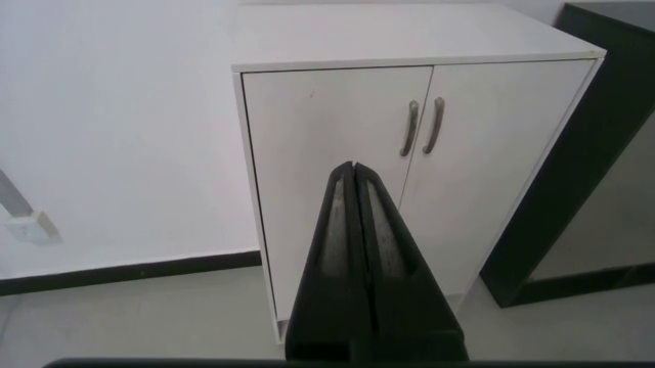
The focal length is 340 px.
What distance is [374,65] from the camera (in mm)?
450

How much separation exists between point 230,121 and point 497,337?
1.030m

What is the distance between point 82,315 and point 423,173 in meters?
1.118

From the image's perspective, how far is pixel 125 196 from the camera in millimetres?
910

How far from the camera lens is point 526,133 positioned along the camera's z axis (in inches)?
23.54

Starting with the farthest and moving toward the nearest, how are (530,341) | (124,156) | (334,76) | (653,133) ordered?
(530,341)
(124,156)
(653,133)
(334,76)

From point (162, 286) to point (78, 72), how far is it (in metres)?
0.712

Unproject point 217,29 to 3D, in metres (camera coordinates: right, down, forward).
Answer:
(-0.218, -0.322, 0.677)

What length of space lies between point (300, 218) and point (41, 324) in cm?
98.9

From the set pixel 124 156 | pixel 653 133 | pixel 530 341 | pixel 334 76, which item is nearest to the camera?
pixel 334 76

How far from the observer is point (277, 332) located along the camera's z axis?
91.3 cm

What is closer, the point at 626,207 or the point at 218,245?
the point at 626,207

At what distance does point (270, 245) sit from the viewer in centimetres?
64.5

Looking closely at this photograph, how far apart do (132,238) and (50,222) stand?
20.6 cm

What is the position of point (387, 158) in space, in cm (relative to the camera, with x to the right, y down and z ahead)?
(10.5, -4.9, 56.8)

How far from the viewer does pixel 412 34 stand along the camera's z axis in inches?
20.82

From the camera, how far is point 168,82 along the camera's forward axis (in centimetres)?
72.9

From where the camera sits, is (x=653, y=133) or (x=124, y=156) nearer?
(x=653, y=133)

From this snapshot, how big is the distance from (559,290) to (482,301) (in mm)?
254

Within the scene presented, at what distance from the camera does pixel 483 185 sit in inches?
26.31

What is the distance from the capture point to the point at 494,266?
111.3 cm

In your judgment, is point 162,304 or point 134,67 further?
point 162,304

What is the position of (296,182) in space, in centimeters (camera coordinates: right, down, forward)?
(-4.8, -0.9, 55.9)
